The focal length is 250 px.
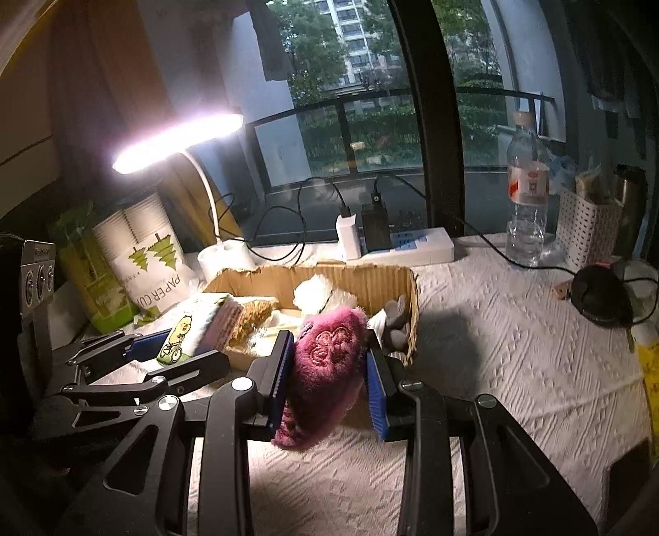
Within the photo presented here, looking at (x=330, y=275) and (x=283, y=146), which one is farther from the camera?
(x=283, y=146)

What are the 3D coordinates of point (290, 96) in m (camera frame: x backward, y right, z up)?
(-0.441, -0.075, 0.363)

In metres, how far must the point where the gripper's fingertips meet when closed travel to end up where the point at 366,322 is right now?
0.026

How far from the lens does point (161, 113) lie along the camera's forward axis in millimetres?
343

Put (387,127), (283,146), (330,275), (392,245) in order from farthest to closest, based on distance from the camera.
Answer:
(283,146)
(387,127)
(392,245)
(330,275)

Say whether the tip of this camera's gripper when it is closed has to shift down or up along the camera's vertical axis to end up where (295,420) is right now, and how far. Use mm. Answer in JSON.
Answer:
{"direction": "down", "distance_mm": 27}

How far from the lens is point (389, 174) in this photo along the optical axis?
19.43 inches

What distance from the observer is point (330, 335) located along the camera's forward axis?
109mm

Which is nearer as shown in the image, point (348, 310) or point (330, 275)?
point (348, 310)

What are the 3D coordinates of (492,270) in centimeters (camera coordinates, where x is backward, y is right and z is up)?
(-31.8, 24.7, -0.1)

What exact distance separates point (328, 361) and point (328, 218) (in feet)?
1.609

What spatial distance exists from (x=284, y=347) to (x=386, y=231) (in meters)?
0.295

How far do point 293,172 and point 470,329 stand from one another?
0.468m

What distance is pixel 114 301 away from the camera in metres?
0.370

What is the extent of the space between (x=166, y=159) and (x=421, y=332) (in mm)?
537

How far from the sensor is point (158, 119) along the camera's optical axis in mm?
345

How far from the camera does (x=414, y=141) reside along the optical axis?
440 millimetres

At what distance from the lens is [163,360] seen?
0.139m

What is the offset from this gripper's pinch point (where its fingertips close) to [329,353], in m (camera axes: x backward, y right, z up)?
(0.026, 0.000, 0.001)

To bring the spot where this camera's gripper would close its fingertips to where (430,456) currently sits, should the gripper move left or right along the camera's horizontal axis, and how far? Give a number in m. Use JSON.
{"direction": "right", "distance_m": 0.025}

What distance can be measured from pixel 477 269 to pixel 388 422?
0.338 metres

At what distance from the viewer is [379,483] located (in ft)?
0.473

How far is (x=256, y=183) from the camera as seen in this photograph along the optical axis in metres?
0.561

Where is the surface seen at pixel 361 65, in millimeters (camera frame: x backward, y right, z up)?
(-374, 70, 398)

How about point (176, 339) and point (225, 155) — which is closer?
point (176, 339)

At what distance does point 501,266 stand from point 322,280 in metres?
0.272

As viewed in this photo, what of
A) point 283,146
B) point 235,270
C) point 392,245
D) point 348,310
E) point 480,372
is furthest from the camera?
point 283,146
